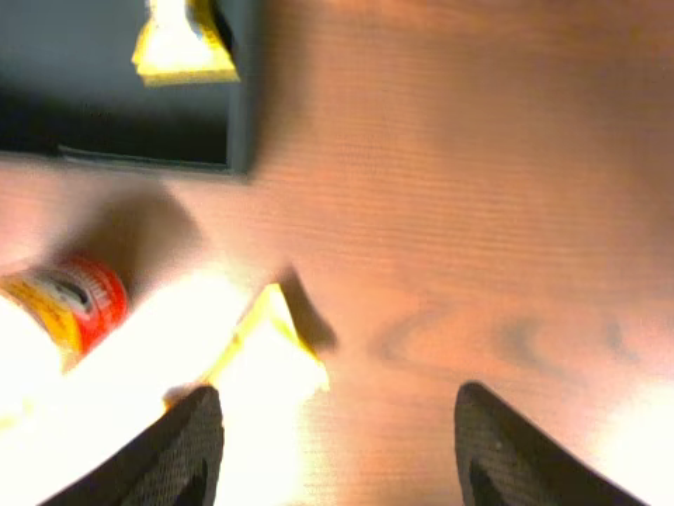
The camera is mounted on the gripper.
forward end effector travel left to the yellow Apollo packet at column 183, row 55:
206 mm
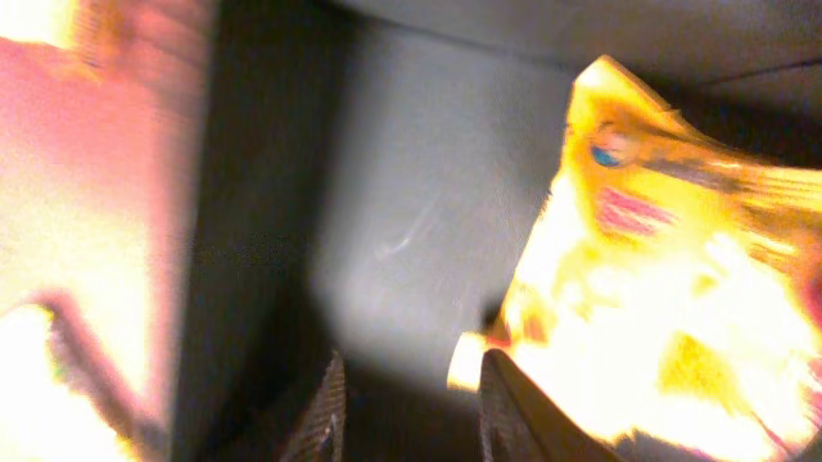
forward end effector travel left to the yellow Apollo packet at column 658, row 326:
29 mm
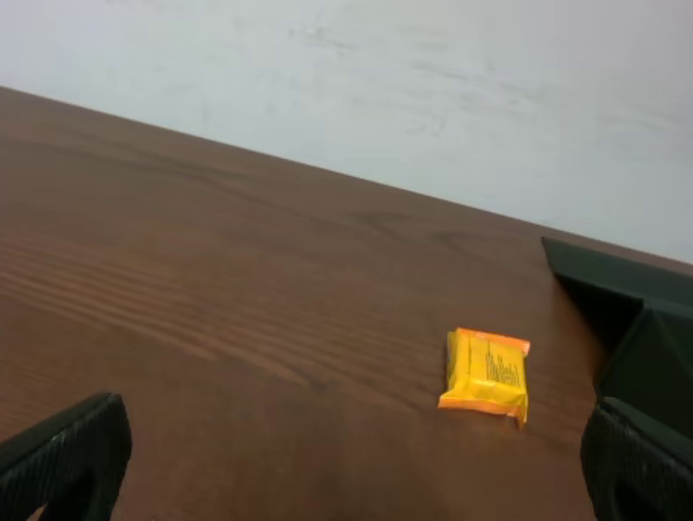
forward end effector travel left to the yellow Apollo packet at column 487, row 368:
192 mm
